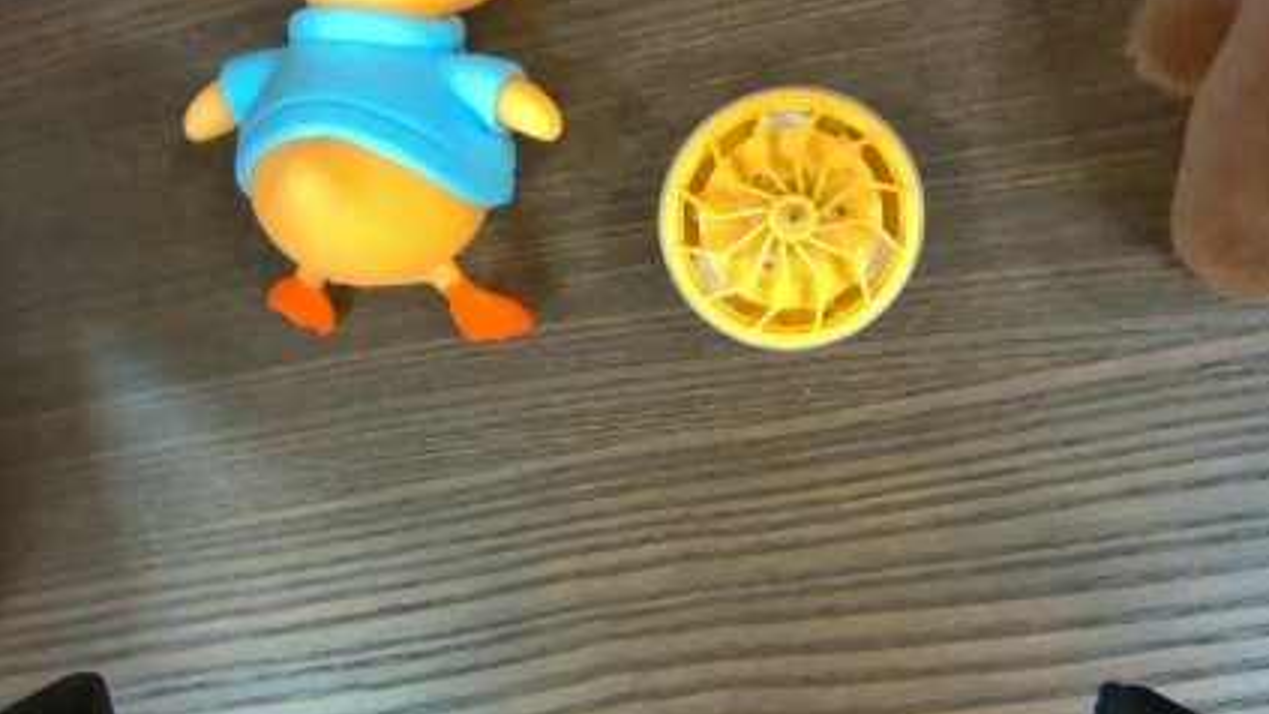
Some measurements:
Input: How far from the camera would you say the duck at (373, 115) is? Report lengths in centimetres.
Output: 18.1 centimetres
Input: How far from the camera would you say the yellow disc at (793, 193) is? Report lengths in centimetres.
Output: 19.1 centimetres
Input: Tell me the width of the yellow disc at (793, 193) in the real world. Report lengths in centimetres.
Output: 5.1 centimetres
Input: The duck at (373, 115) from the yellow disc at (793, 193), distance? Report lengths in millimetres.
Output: 82 millimetres
